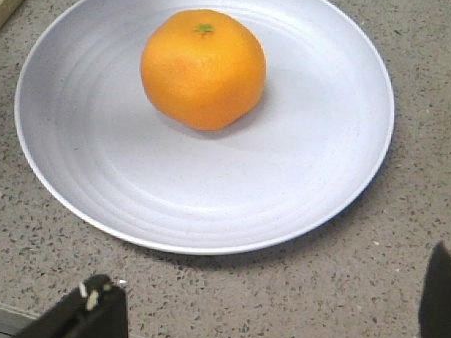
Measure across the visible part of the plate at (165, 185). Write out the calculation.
Actual size ≈ 22.1 cm
Endpoints: (15, 111), (393, 111)
Apparent size = 393 − 15 = 378 px
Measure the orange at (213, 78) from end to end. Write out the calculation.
Actual size ≈ 7.1 cm
Endpoints: (160, 26), (246, 111)
Apparent size = √((246 − 160)² + (111 − 26)²) = 121 px
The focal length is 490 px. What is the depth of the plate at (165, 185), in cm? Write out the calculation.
Depth = focal length × actual size ÷ apparent size = 490 × 22.1 ÷ 378 = 28.6 cm
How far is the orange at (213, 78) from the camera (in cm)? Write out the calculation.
Depth = focal length × actual size ÷ apparent size = 490 × 7.1 ÷ 121 = 28.8 cm
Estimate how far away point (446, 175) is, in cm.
31.5
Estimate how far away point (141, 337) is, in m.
0.249
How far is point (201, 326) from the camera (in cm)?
25.3
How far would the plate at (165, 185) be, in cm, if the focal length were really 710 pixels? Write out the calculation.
Depth = focal length × actual size ÷ apparent size = 710 × 22.1 ÷ 378 = 41.5 cm
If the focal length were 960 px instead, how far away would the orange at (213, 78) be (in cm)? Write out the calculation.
Depth = focal length × actual size ÷ apparent size = 960 × 7.1 ÷ 121 = 56.3 cm
